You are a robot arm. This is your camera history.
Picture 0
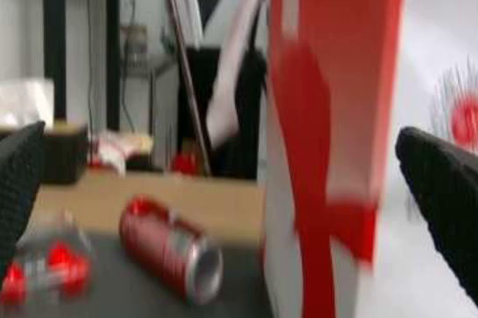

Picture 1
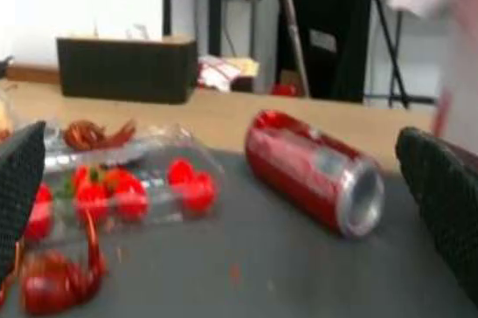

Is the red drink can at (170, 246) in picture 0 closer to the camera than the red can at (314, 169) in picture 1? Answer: No
